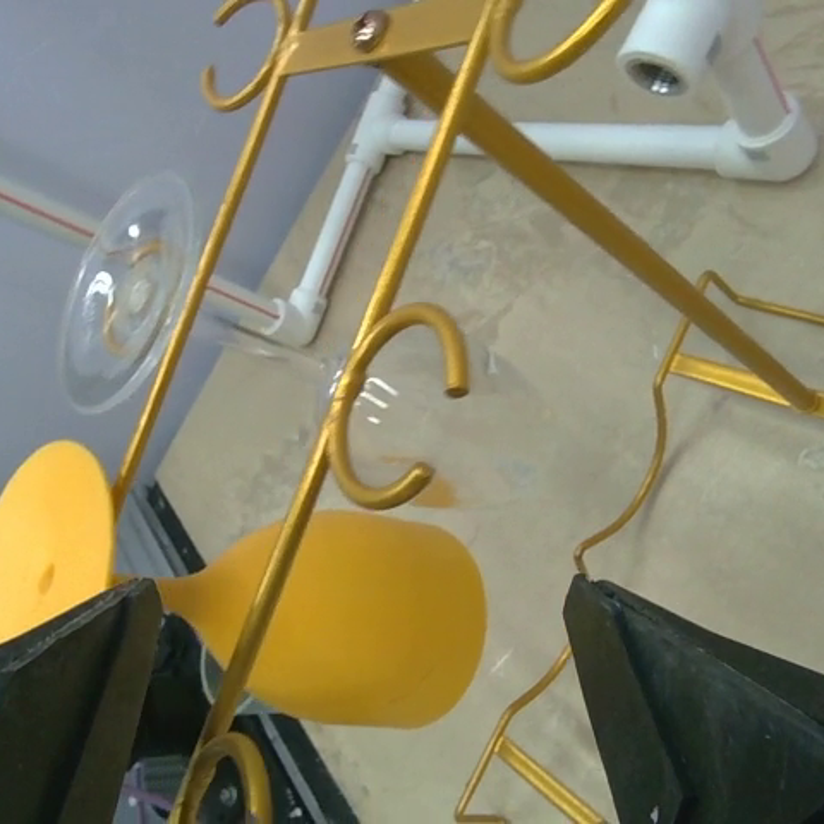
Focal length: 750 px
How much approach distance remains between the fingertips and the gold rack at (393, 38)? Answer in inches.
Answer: 3.2
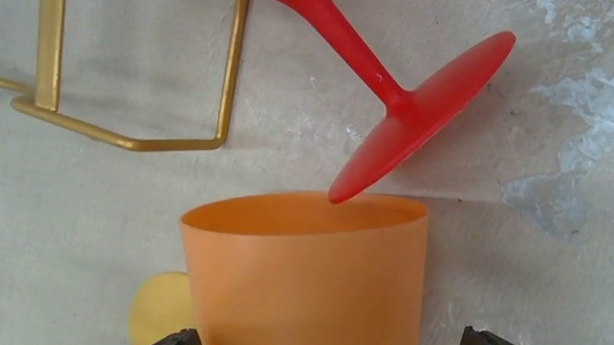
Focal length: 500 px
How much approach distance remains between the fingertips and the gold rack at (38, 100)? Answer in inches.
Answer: 3.8
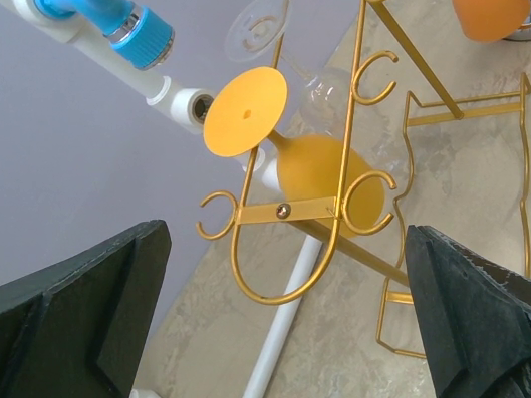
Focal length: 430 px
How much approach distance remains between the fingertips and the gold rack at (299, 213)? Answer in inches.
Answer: 2.5
